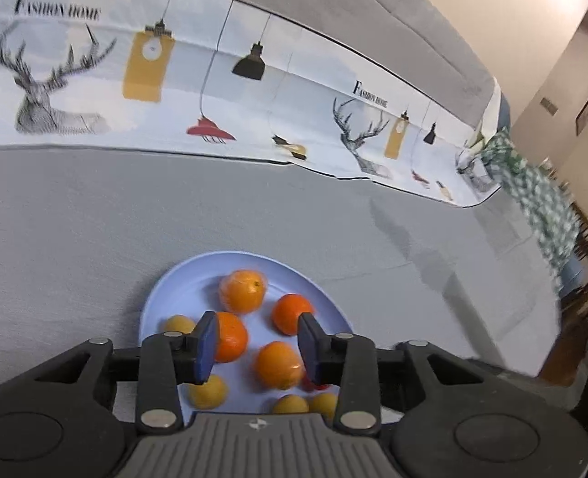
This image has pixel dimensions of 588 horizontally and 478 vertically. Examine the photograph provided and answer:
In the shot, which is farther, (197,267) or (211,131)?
(211,131)

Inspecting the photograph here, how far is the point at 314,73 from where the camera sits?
57.2cm

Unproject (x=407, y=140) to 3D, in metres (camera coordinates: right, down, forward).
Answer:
(0.303, -0.257, 0.836)

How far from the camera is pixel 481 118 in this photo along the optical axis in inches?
40.94

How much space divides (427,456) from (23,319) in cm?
25.4

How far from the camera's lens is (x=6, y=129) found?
0.26 m

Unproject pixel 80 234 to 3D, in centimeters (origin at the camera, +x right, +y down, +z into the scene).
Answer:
(-18.6, -0.4, 25.4)

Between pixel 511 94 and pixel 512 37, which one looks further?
pixel 511 94

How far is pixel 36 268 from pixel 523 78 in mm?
1938

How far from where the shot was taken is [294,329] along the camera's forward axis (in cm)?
29.1

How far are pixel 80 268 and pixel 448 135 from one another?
103.0 cm

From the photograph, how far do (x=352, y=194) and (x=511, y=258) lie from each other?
625mm

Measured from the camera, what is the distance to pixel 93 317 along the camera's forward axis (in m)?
0.22

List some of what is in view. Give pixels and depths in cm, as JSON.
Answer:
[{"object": "orange", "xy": [276, 363], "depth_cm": 24.4}]

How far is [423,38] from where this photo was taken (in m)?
0.67

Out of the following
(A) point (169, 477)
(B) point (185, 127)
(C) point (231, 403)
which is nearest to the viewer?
(A) point (169, 477)

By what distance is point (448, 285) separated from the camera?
20.21 inches

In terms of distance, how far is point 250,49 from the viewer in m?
0.48
